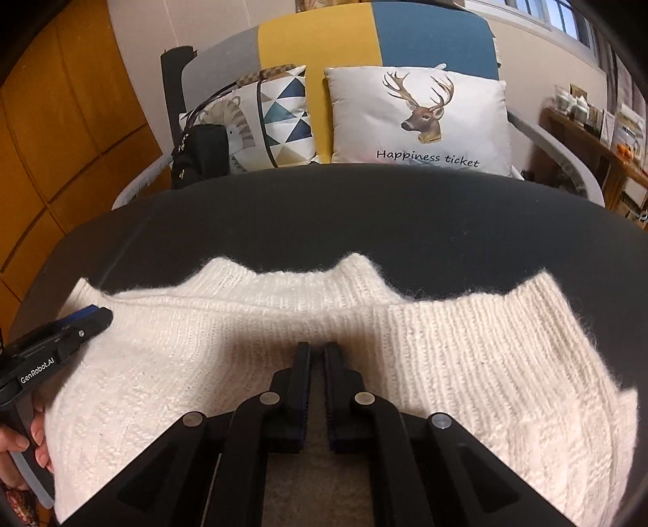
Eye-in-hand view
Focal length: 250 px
Distance, the cream ribbed-knit sweater at x=446, y=365 to point x=336, y=247? Round it. Tell me briefly.
12 cm
What's the camera's distance to the deer-print cushion at x=417, y=122? Round it. Tell me briefly.
48 cm or so.
Find the distance between the cream ribbed-knit sweater at x=446, y=365 and the camera. Round it. Tell me briefly.
Its depth is about 12 cm.
Which is nearer to us in this shot, point x=336, y=247 or point x=425, y=386? Tell me briefly.
Should be point x=425, y=386.
So how far away from us is point x=270, y=107 in this picture? Round it. Tell me briefly.
About 55 cm from the camera.
How far away from the viewer does point x=326, y=319 sit? Round it. Tell me briefly.
About 15 cm.
At what distance from the camera does point x=502, y=427 appear? Round it. Tell me briefly.
It's 8 cm away.
